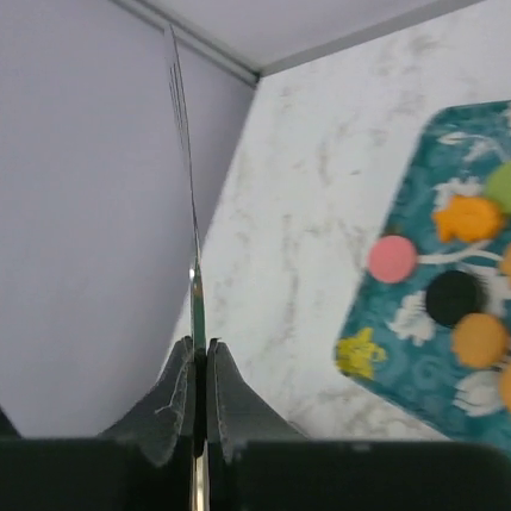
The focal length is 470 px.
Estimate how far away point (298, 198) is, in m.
0.598
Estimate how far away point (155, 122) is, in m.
0.771
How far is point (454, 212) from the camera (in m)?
0.378
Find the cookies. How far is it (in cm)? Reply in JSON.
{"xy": [480, 340], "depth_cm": 33.8}
